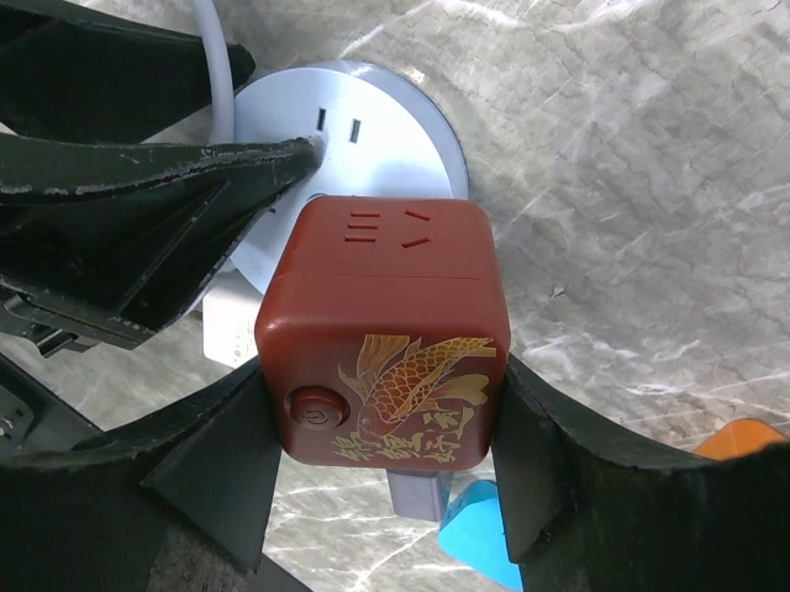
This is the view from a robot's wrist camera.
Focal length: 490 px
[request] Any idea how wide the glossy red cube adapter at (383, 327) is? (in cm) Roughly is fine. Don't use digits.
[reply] five centimetres
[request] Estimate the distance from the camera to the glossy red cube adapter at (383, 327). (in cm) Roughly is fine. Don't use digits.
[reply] ten centimetres
